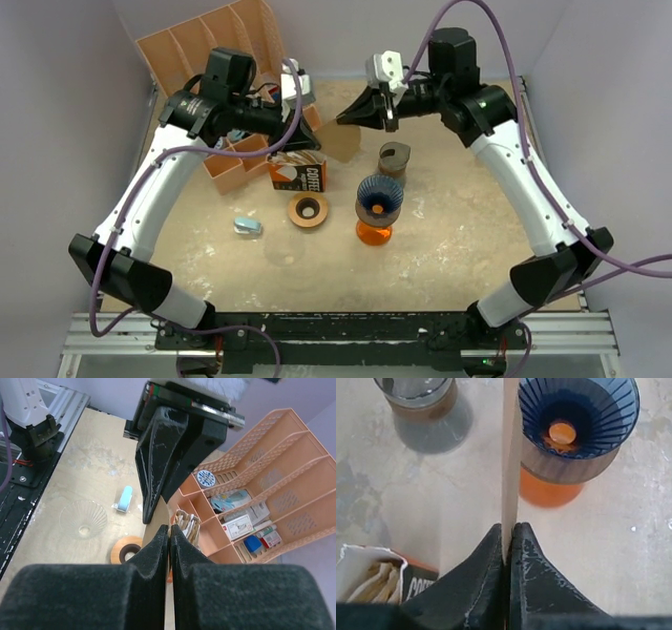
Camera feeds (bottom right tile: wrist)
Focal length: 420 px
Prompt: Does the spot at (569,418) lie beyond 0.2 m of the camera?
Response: yes

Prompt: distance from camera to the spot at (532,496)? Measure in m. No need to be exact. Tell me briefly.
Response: The spot at (532,496) lies at roughly 0.47 m from the camera.

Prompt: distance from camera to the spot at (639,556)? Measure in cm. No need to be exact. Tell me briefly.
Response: The z-distance from the camera to the spot at (639,556) is 46 cm.

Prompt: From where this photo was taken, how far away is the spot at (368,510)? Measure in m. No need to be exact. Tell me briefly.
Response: In this image, the depth of the spot at (368,510) is roughly 0.48 m.

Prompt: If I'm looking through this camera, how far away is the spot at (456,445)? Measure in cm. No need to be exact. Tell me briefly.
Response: Along the camera's viewing axis, the spot at (456,445) is 49 cm out.

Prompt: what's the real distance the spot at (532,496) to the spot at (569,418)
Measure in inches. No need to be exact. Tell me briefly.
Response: From the spot at (532,496) to the spot at (569,418) it is 5 in.

